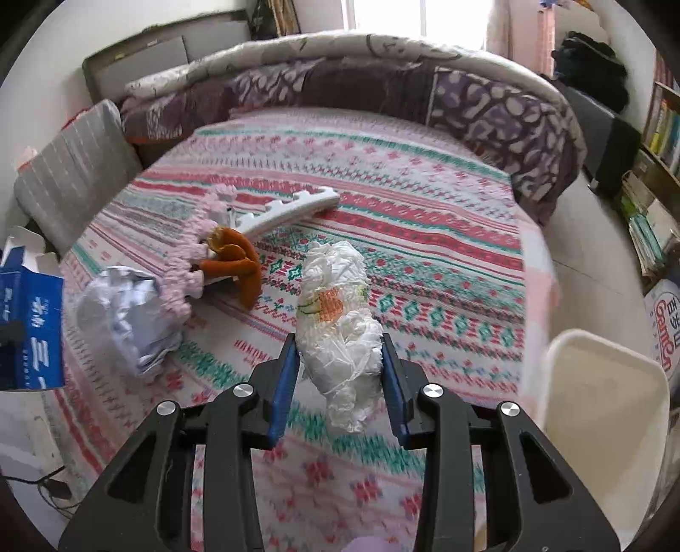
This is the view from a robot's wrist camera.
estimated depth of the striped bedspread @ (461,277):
7 inches
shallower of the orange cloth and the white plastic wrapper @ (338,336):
the white plastic wrapper
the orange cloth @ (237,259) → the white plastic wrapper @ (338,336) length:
4 inches
